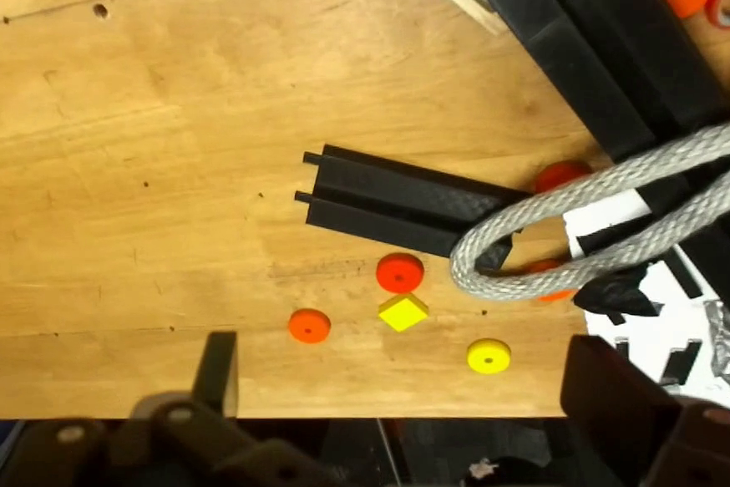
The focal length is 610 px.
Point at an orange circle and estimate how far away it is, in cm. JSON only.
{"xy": [308, 325], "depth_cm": 54.8}
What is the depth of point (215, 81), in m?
0.416
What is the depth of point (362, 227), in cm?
45.9
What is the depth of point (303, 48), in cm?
39.0
